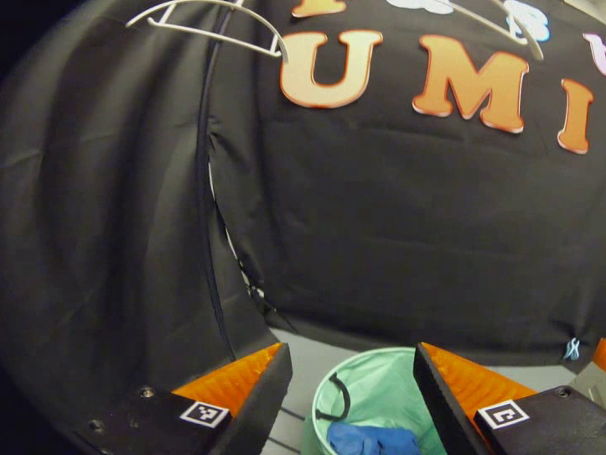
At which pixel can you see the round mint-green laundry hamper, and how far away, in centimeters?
(375, 392), 55.5 centimeters

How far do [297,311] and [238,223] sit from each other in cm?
52.6

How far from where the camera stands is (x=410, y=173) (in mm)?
756

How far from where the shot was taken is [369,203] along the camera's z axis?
2.782 ft

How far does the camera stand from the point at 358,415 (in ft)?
1.907

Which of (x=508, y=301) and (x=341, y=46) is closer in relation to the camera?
(x=341, y=46)

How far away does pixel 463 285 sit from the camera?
33.10 inches

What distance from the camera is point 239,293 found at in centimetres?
108.5

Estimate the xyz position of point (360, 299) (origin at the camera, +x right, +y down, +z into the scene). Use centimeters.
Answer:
(22.7, 33.1, 103.2)

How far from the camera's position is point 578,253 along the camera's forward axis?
0.609m

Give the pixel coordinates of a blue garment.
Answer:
(375, 444)

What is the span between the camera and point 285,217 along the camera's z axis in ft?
3.265

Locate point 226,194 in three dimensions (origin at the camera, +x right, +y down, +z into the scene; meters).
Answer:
(-0.294, -0.141, 0.989)

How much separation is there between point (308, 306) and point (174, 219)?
70.9cm

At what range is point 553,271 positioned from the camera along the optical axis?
678 mm

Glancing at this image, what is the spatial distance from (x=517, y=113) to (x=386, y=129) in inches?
17.08

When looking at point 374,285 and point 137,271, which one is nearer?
point 137,271

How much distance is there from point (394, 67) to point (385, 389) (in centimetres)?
103.0
